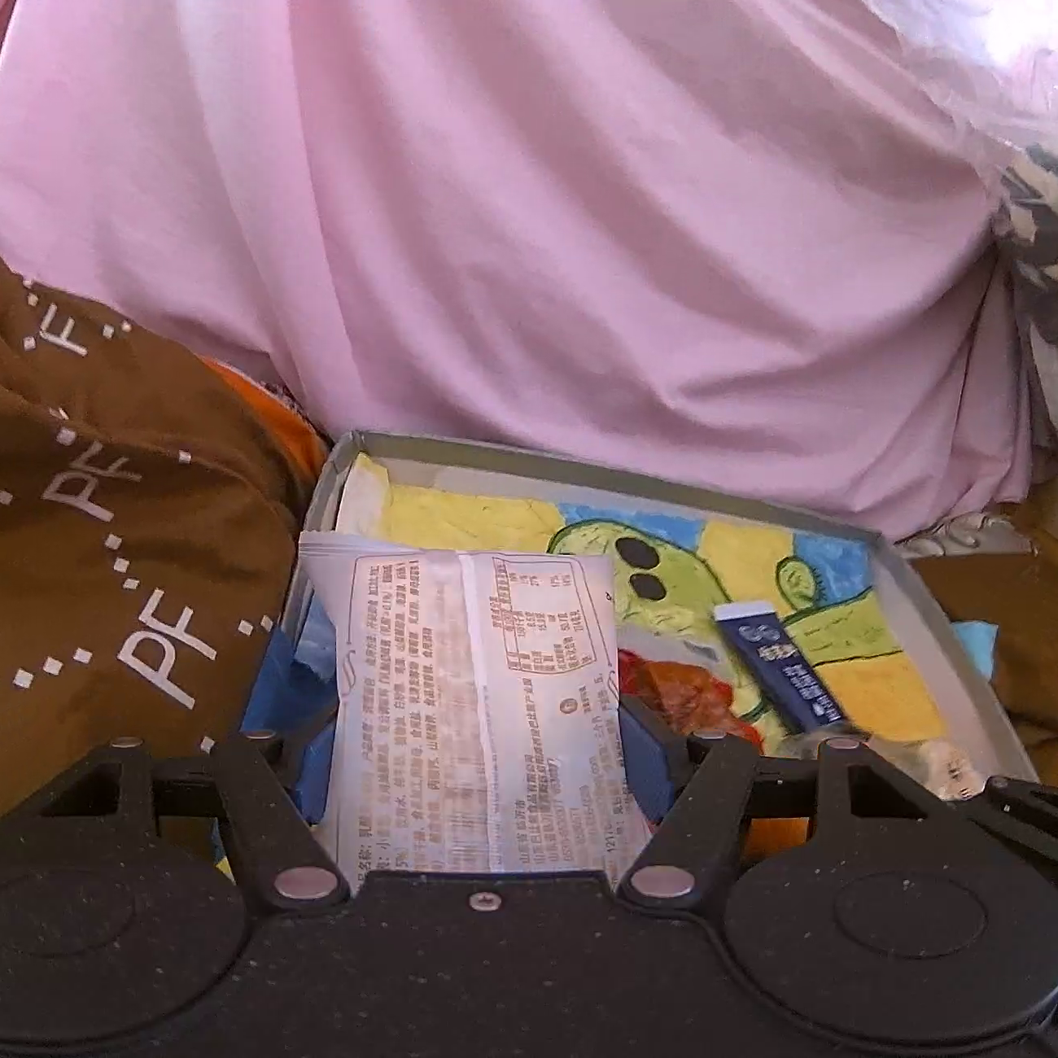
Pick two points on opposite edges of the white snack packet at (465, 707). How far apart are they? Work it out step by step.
Actual span ≈ 6.6 cm
Edge pixels: (338, 715), (617, 698)
Span in pixels = √((617 - 338)² + (715 - 698)²) = 280 px
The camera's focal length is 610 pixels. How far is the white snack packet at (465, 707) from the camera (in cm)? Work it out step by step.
Distance from the camera = focal length · actual span / span in pixels = 610 · 6.6 / 280 = 14.4 cm
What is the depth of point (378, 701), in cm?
13.4
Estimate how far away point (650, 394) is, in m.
0.33
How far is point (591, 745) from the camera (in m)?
0.14
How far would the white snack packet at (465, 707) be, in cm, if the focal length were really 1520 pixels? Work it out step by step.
Distance from the camera = focal length · actual span / span in pixels = 1520 · 6.6 / 280 = 35.8 cm
